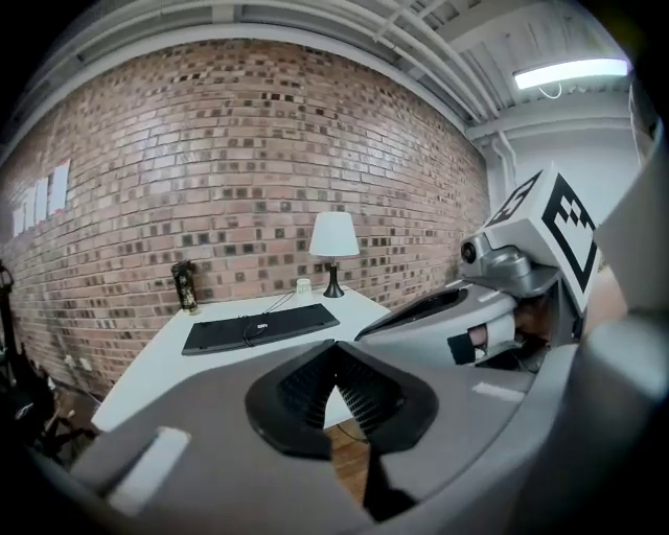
is the camera less than 28cm away from the keyboard at <260, 329>

No.

What's the straight distance from the keyboard at <260, 329> over to the spot at pixel <353, 253>? Tell me briefly.

Looks like 43.3cm.

So how much further back is the spot at pixel <400, 208> than the spot at pixel <356, 249>, then? Tell me briefly.

Looks like 32.7cm.

